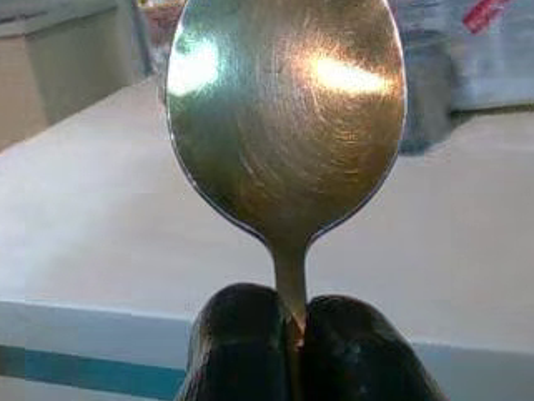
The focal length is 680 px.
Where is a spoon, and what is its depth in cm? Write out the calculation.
Location: (283, 89)
Edges: (171, 54), (388, 168)
Apparent size = √((388 - 171)² + (168 - 54)²) = 245 px
Physical size ≈ 4.2 cm
Depth = focal length × physical size / apparent size = 680 × 4.2 / 245 = 11.7 cm
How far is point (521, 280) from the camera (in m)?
0.328
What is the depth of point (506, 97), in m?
0.552
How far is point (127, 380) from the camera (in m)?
0.393
